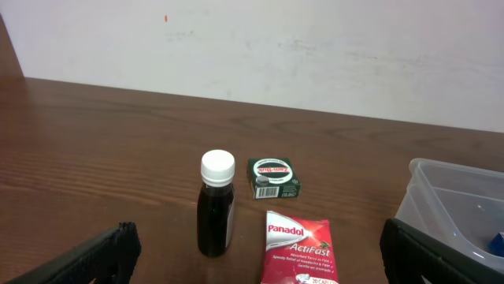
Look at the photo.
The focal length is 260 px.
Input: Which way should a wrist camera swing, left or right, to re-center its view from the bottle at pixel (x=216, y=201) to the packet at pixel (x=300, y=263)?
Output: right
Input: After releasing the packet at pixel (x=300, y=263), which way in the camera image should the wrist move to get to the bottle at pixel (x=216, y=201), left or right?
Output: left
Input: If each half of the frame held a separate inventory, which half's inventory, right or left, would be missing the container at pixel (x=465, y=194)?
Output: left
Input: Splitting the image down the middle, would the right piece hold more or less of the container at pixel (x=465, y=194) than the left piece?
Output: more
